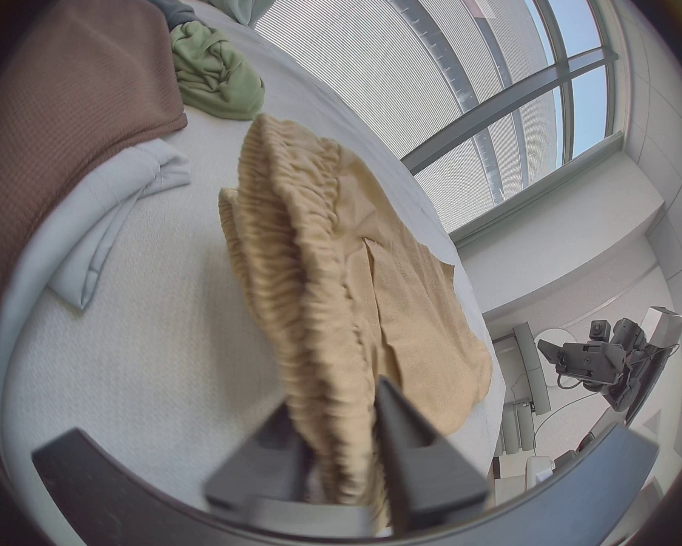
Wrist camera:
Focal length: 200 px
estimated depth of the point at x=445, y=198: 153.4 cm.
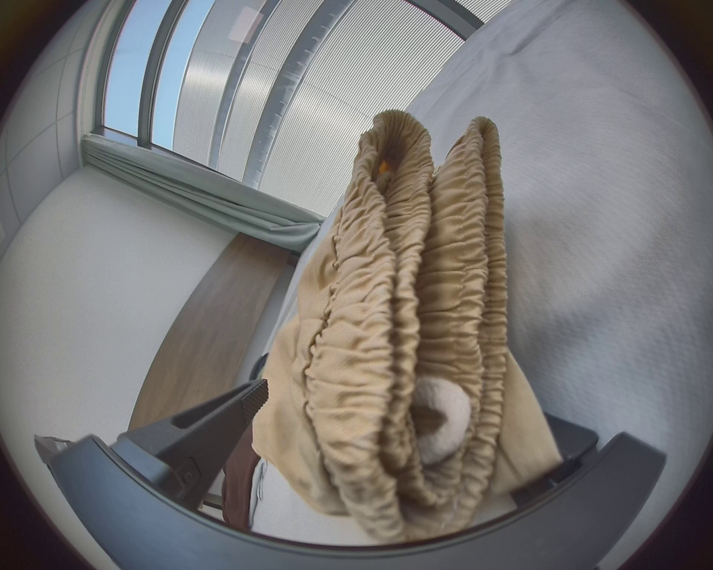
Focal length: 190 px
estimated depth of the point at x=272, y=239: 110.6 cm.
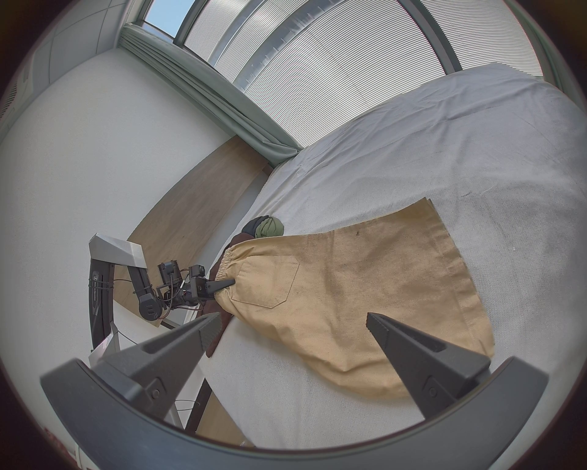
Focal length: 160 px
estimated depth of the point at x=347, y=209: 35.9 cm.
